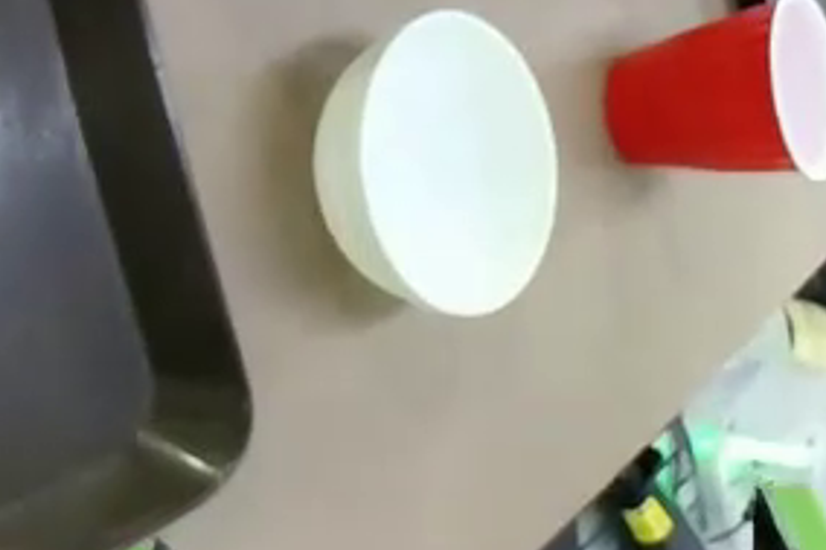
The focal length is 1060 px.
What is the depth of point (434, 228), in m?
0.371
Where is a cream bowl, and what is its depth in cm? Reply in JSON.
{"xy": [437, 161], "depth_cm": 37.8}
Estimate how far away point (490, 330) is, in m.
0.466
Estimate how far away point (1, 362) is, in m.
0.287
